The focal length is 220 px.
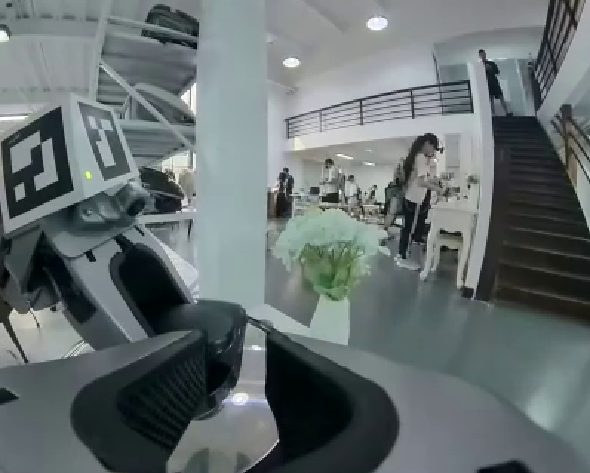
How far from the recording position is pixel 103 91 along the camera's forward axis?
0.957 m

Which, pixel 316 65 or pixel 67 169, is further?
pixel 316 65

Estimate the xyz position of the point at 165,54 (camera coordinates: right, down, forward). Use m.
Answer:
(-0.608, -0.943, 0.805)

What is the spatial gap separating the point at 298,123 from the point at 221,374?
7856 millimetres

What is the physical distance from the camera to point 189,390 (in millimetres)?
81

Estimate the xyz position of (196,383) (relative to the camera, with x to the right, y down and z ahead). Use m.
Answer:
(-0.041, 0.069, 0.086)

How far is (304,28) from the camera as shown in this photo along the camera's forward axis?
198.56 inches

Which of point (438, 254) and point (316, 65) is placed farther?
point (316, 65)

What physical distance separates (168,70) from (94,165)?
1416mm

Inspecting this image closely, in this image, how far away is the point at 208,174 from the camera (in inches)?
32.97

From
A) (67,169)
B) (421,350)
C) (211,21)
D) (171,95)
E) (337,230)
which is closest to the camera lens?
(67,169)

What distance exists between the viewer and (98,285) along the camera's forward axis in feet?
0.307

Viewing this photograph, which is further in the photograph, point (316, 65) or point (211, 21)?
point (316, 65)

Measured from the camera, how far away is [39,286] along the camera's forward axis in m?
0.086

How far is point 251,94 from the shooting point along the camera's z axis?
32.71 inches

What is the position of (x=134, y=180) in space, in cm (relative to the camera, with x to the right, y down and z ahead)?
(-12.1, -4.3, 13.8)

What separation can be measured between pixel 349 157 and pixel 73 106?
730.6cm

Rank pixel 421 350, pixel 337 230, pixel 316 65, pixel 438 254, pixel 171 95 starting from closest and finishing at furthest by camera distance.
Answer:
pixel 337 230
pixel 171 95
pixel 421 350
pixel 438 254
pixel 316 65

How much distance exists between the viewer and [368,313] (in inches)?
71.03

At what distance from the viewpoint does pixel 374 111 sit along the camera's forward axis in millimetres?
6038

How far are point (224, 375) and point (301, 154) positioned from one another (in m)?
7.295

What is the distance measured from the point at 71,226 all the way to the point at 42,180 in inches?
1.27

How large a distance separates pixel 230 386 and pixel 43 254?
15.3 centimetres
